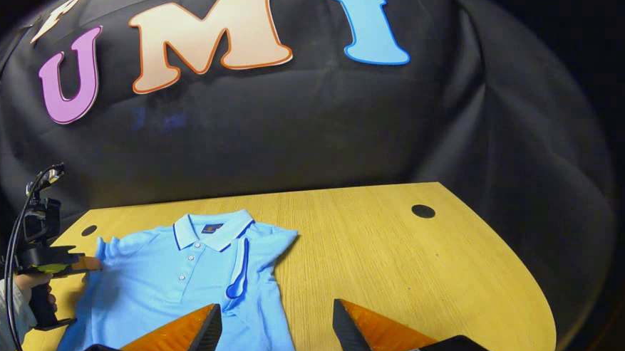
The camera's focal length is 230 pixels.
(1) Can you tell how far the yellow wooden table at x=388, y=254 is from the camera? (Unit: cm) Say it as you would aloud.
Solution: Thirty-four centimetres.
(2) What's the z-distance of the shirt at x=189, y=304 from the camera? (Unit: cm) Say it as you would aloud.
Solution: Twenty-three centimetres.
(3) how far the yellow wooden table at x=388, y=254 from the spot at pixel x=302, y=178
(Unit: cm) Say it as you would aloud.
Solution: Thirty centimetres.
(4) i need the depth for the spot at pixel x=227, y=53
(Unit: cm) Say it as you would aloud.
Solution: Thirty-nine centimetres.
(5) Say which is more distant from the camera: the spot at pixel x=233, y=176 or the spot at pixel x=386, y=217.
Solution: The spot at pixel x=233, y=176.
